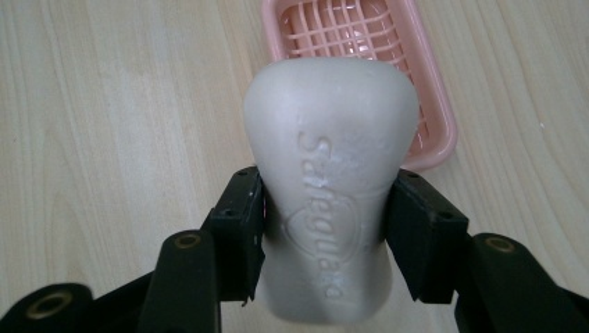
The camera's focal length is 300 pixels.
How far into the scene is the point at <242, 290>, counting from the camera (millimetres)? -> It's 73 mm away.
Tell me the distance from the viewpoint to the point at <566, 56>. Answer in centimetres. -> 20.2 cm.
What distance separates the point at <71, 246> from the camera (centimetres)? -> 17.5 cm from the camera.
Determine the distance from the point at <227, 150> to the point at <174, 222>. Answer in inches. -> My estimate is 2.1 in.
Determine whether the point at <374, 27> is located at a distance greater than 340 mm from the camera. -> no
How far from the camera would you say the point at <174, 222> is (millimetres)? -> Maybe 178 mm.
